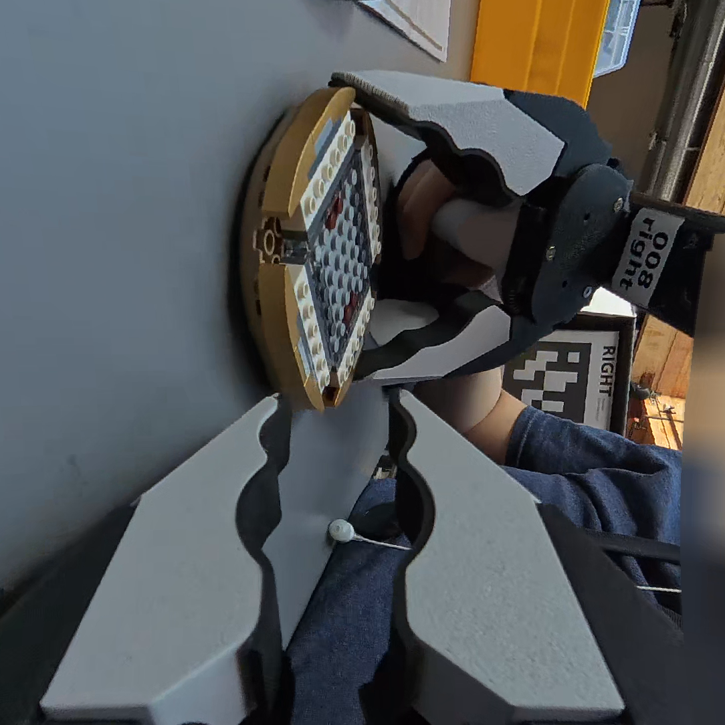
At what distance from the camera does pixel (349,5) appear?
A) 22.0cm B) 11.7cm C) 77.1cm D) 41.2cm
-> A
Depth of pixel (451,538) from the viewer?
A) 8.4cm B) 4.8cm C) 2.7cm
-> A
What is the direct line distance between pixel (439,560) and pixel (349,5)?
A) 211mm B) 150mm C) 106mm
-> A
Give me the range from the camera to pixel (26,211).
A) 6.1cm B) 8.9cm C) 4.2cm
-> B
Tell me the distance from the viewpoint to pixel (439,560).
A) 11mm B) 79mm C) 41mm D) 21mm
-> B
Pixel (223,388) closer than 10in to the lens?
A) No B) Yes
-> B
